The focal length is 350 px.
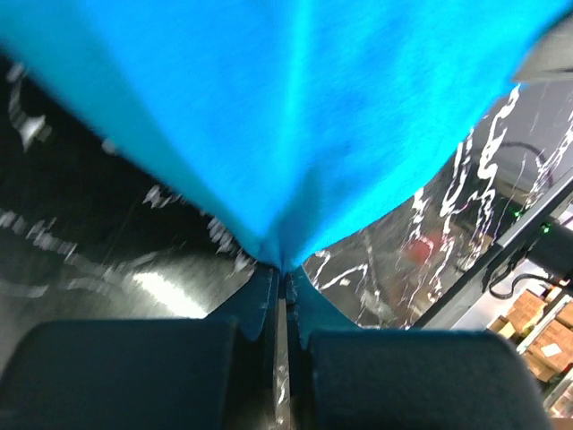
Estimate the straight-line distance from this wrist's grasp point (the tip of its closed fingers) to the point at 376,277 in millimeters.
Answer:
111

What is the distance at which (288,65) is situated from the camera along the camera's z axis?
9.3 centimetres

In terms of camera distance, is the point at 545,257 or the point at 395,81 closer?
the point at 395,81

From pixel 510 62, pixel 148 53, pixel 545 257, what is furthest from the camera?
pixel 545 257

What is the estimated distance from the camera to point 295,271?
0.121 metres

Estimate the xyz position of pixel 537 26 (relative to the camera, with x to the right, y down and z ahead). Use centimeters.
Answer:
(9.8, -7.5, 13.6)

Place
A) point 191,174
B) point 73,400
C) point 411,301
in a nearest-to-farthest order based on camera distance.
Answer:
1. point 73,400
2. point 191,174
3. point 411,301

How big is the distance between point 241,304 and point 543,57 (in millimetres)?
155

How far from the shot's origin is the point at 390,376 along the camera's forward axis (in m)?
0.031

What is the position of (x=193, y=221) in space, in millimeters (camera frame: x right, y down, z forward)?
(-31, 1, 115)

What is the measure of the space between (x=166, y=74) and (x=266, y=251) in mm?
67

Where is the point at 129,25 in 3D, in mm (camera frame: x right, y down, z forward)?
(-32, -39, 70)

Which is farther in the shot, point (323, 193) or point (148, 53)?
point (323, 193)

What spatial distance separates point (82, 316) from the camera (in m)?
0.109

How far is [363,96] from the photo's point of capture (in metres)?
0.115

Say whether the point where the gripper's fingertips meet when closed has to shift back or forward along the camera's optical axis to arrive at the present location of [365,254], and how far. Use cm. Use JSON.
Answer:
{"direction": "forward", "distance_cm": 6.0}

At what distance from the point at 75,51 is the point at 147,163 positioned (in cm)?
3.1

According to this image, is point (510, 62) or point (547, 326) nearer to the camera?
point (510, 62)

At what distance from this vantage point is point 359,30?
0.336 ft

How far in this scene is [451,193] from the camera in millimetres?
239

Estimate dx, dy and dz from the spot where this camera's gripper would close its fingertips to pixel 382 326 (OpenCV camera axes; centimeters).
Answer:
(8.7, 7.8, 16.3)

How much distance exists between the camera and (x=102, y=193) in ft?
0.300

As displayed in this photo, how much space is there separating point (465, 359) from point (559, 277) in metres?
0.537

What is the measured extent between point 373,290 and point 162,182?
0.188m

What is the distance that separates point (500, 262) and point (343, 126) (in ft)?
1.395

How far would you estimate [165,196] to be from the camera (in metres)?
0.104

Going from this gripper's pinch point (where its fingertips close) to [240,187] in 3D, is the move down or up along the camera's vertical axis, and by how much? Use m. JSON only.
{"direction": "up", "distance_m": 0.029}
